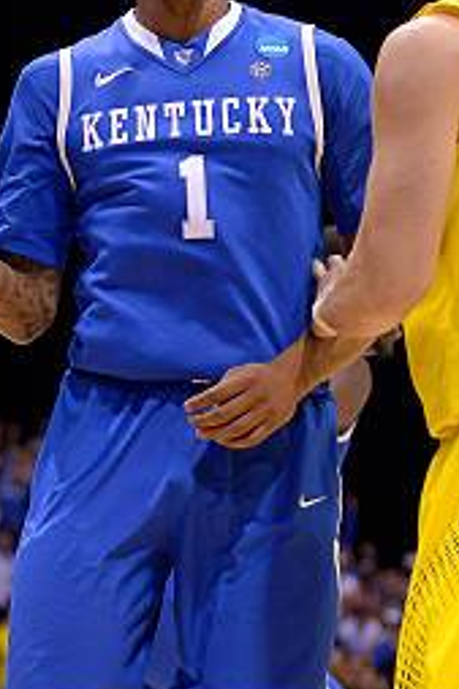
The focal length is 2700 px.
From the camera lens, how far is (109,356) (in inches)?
184

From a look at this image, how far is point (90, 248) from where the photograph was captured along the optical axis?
4.80 meters

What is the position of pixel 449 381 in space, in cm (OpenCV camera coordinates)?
(33, 5, 405)

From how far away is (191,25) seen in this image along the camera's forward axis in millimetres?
4915

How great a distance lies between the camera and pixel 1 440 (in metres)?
22.1

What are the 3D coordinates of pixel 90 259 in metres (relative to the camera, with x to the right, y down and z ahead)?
(-0.25, -0.15, 4.80)

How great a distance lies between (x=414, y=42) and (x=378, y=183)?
209mm

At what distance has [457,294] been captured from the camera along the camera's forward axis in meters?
4.03

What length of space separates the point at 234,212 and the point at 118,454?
0.47 m

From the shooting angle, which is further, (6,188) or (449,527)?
(6,188)

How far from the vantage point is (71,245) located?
16.3 feet

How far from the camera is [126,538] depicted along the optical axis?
180 inches

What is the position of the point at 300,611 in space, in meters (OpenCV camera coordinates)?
(0.12, 0.46, 4.63)

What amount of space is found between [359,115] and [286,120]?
16 centimetres

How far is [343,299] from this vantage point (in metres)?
4.05

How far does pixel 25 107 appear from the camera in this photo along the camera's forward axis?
4.87m

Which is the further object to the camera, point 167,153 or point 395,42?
point 167,153

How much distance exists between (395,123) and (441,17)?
18 centimetres

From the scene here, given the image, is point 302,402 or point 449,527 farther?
point 302,402

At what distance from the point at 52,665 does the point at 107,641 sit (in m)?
0.10

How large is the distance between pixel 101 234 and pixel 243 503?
1.78 ft
